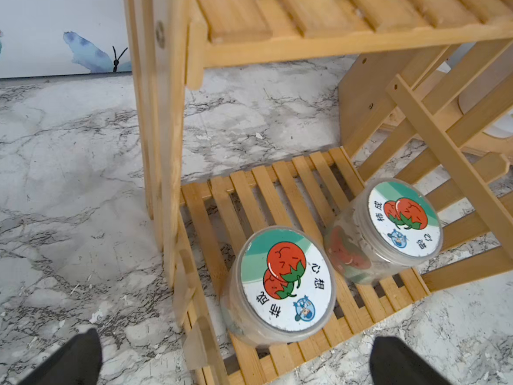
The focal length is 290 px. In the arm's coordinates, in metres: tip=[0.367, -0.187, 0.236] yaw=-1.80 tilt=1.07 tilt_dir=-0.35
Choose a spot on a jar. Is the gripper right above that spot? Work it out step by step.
Jar: pixel (278, 293)
Going straight down, the gripper lands at: (185, 376)
Gap right in the image ≈ 0.058 m
Gap up in the image ≈ 0.047 m
Image right, in the arm's axes = (cos(yaw), sin(yaw)) = (cos(-1.80), sin(-1.80)) = (-0.227, -0.974)
Image up, in the arm's axes = (-sin(yaw), cos(yaw)) = (0.974, -0.227)
Move = gap right × image right + gap up × image up = 0.058 × (-0.227, -0.974) + 0.047 × (0.974, -0.227) = (0.033, -0.067) m
Target = tip + move = (0.367, -0.187) + (0.033, -0.067) = (0.400, -0.254) m
Distance to move = √(0.033² + (-0.067)²) = 0.075 m
Lined up (within 0.02 m)? 0.075 ≥ 0.02, so no
